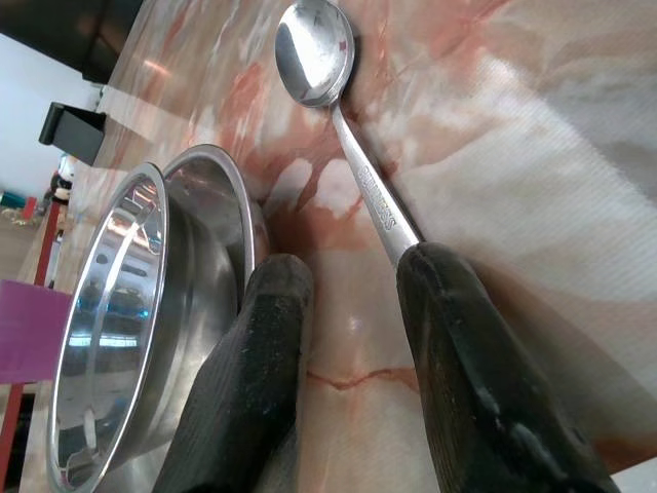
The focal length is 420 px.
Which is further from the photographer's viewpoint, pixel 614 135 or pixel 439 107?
pixel 439 107

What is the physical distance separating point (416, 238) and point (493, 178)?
0.03 meters

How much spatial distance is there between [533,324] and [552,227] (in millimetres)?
23

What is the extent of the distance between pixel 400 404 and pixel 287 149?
127 millimetres

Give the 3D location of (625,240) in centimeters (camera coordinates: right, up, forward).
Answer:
(6.1, 0.1, 8.3)

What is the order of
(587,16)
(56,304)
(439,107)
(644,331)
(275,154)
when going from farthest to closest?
(56,304), (275,154), (439,107), (587,16), (644,331)

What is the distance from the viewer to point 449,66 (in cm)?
13.3

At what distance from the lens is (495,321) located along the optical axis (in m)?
0.07

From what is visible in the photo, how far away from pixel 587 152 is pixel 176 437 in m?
0.10

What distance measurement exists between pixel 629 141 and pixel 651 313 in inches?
1.46

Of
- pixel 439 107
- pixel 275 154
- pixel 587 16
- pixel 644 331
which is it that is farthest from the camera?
pixel 275 154

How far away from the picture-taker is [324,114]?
0.587ft

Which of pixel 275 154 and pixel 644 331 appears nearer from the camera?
pixel 644 331

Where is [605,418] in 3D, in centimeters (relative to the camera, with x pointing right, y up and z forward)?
(5.3, -3.3, 7.9)

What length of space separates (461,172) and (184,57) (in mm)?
367

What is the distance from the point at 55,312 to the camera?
0.950 feet

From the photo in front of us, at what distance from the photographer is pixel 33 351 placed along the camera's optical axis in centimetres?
27.2

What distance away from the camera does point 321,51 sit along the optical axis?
16.6cm

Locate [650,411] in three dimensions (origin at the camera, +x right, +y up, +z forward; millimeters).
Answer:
(58, -30, 74)

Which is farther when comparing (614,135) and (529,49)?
(529,49)

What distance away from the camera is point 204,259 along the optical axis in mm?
167

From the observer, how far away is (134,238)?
0.744 ft

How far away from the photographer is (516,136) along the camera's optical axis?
0.355 feet
